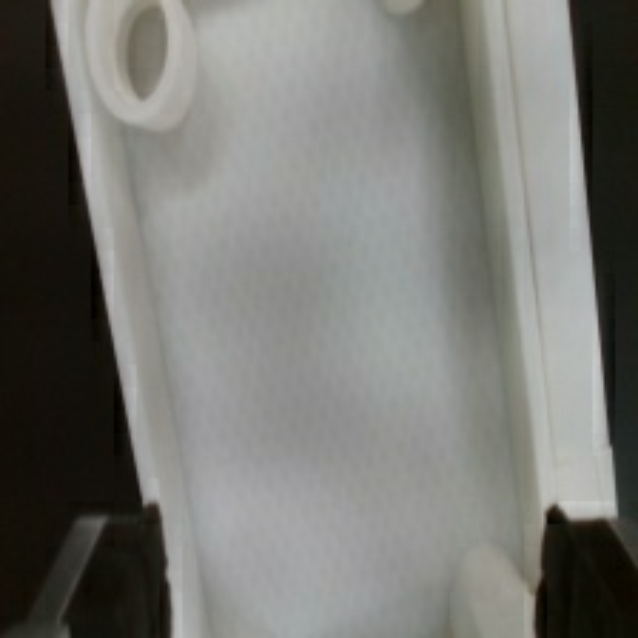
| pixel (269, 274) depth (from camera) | 19.0cm |
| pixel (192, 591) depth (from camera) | 19.2cm |
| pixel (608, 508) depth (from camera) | 17.1cm |
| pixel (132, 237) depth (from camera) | 18.4cm |
